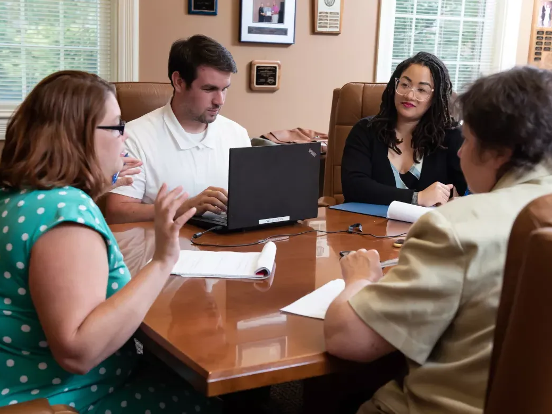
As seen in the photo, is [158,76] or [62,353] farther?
[158,76]

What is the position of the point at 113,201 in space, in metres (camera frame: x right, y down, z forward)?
(-0.56, -0.02, 2.13)

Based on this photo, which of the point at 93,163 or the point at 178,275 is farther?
the point at 178,275

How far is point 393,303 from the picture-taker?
1.00m

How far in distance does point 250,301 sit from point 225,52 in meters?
1.33

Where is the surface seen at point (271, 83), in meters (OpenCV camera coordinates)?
(-0.03, -0.80, 4.03)

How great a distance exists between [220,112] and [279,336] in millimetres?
2947

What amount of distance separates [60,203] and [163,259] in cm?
21

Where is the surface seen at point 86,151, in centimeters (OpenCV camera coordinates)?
(-35, -10, 113)

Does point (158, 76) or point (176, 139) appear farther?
point (158, 76)

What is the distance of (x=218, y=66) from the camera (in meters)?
2.32

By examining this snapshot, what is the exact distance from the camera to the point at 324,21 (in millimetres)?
4112

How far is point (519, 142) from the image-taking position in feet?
3.32

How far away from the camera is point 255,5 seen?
3.85 m

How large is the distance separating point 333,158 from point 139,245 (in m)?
1.55

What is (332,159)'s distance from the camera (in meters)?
3.05

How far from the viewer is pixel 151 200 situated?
2.32m

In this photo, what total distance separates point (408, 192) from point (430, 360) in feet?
4.14

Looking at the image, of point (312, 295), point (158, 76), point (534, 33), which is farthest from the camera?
point (534, 33)

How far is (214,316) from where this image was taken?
1.19m

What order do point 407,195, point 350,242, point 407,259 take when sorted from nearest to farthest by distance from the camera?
point 407,259 < point 350,242 < point 407,195

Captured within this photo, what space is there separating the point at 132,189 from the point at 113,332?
1232 mm

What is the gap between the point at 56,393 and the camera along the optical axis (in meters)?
1.14
